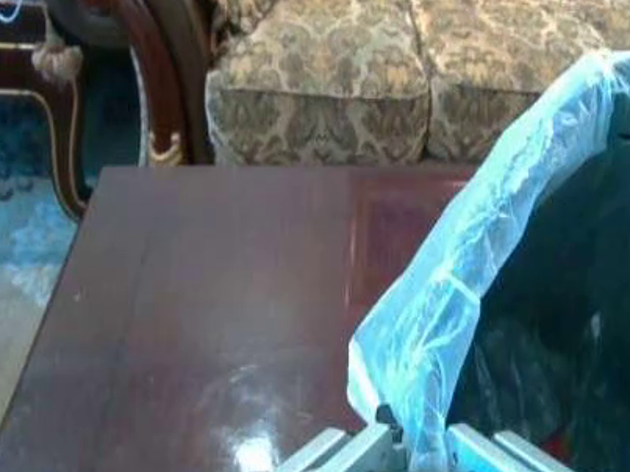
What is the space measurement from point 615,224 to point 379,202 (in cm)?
52.5

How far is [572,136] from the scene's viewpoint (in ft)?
0.660

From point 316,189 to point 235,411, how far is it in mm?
339

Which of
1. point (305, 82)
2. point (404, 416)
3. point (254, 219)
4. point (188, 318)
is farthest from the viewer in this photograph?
point (305, 82)

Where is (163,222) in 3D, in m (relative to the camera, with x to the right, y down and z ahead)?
(-0.214, -0.014, 0.769)

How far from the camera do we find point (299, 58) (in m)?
1.205

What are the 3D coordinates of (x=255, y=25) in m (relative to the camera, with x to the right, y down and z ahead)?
(-0.140, -0.385, 1.278)

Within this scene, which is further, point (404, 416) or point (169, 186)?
point (169, 186)

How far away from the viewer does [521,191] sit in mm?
189

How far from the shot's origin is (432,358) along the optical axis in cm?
18.4

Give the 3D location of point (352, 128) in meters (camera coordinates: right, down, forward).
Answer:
(0.092, -0.192, 1.215)

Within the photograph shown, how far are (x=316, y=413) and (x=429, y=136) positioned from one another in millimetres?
801

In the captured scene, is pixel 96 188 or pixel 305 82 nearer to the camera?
pixel 96 188

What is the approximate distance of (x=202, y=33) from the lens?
120.7 centimetres

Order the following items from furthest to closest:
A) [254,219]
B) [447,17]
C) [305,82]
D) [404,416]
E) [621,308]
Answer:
[447,17] > [305,82] > [254,219] > [621,308] > [404,416]

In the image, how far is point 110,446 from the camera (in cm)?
54.6

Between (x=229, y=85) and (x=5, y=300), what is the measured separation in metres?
0.710

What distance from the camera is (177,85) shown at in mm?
1230

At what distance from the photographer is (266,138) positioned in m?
1.231

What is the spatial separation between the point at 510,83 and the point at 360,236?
0.643m

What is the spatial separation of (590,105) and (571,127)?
1.5 centimetres

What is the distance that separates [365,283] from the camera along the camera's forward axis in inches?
26.96
